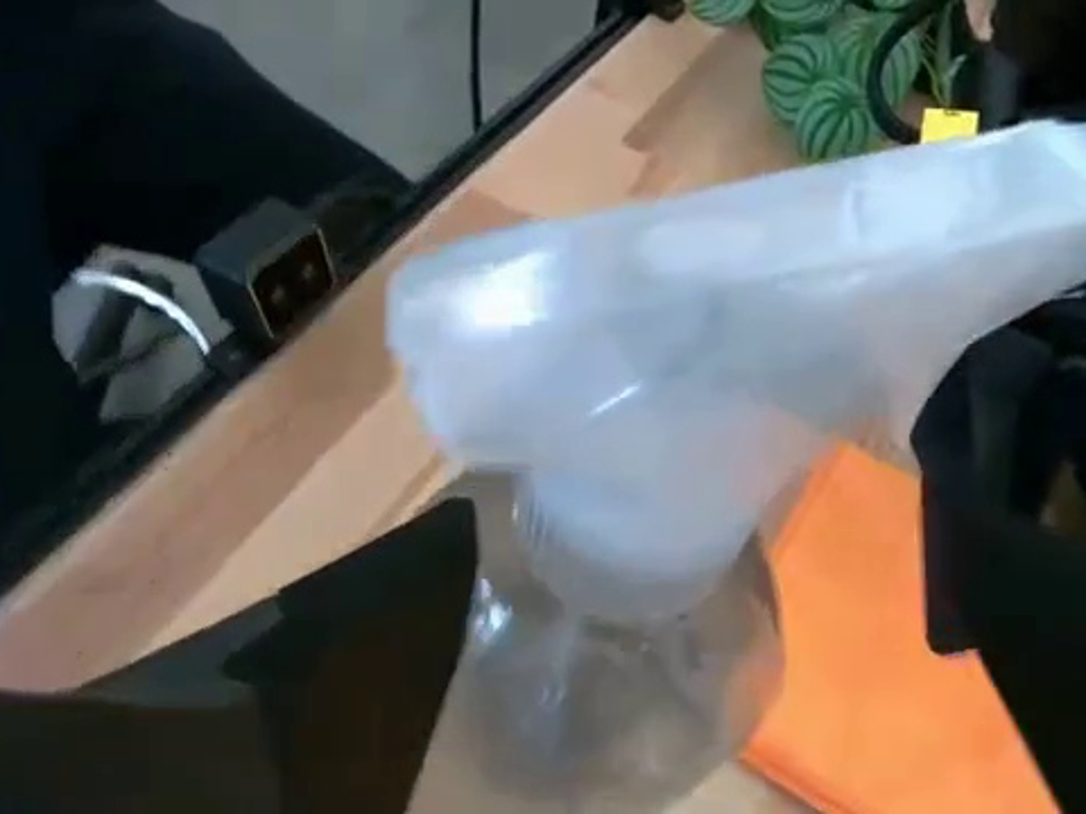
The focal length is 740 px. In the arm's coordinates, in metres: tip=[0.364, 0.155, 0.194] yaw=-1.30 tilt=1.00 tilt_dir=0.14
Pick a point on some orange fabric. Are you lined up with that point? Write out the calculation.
Orange fabric: at (885, 738)
Spot straight below the gripper: (573, 777)
Gap right in the image ≈ 0.128 m
Gap up in the image ≈ 0.019 m
Image right, in the arm's axes = (cos(yaw), sin(yaw)) = (cos(-1.30), sin(-1.30)) = (0.267, -0.964)
Image up, in the arm's axes = (-sin(yaw), cos(yaw)) = (0.964, 0.267)
Move = gap right · image right + gap up · image up = 0.128 · (0.267, -0.964) + 0.019 · (0.964, 0.267) = (0.052, -0.118) m
New position = tip + move = (0.364, 0.155) + (0.052, -0.118) = (0.416, 0.037) m
Distance to move = √(0.052² + (-0.118)²) = 0.129 m
Lined up (within 0.02 m)? 0.129 ≥ 0.02, so no
